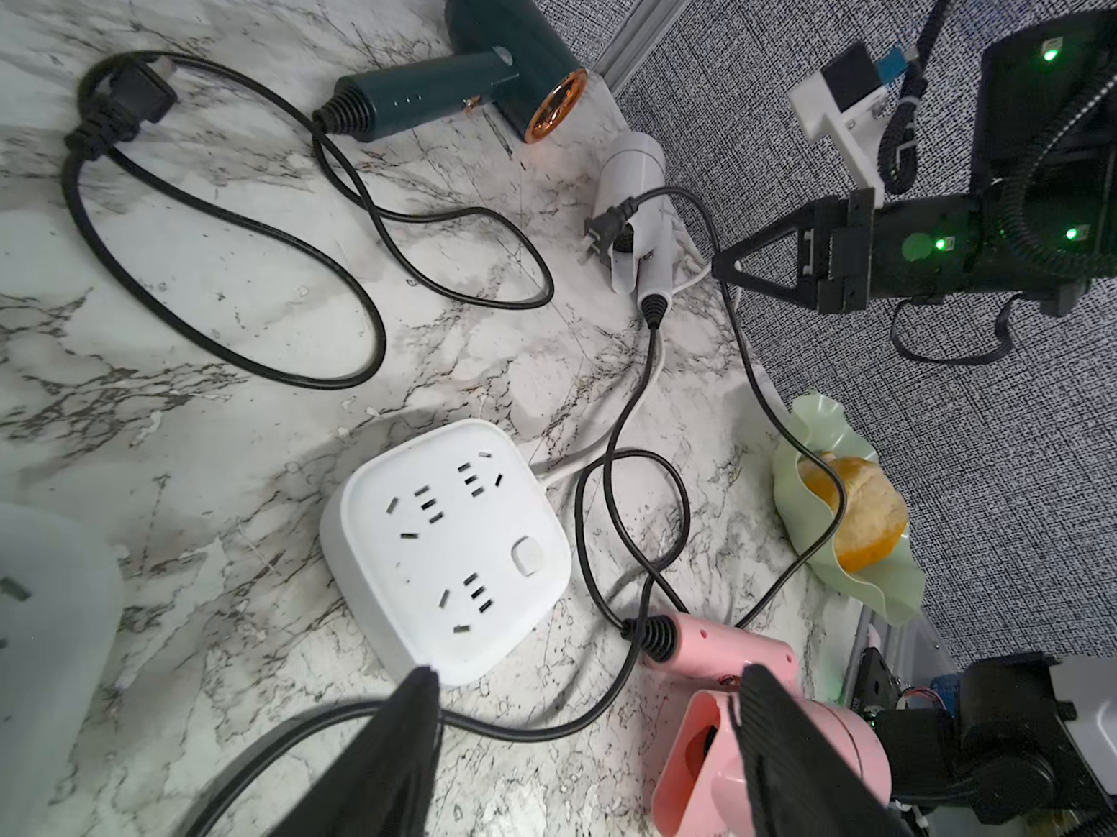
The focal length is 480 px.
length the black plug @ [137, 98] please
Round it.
5 cm.
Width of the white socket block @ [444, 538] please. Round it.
10 cm.
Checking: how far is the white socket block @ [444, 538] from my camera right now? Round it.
20 cm.
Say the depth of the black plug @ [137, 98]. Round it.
20 cm.
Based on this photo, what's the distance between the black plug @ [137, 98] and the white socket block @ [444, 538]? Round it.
22 cm.
